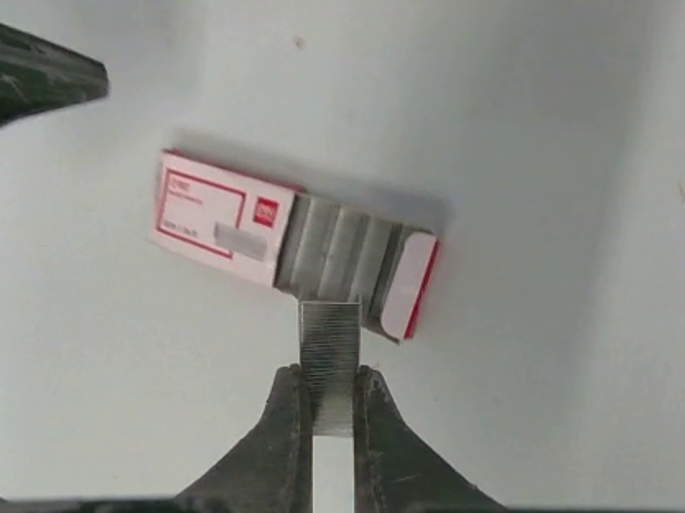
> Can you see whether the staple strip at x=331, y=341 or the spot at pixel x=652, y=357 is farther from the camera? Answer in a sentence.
Of the staple strip at x=331, y=341 and the spot at pixel x=652, y=357, the one sitting further away is the spot at pixel x=652, y=357.
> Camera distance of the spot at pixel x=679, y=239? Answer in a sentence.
The depth of the spot at pixel x=679, y=239 is 19.2 cm.
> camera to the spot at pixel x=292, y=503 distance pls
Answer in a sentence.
The z-distance from the camera to the spot at pixel x=292, y=503 is 7.3 cm.
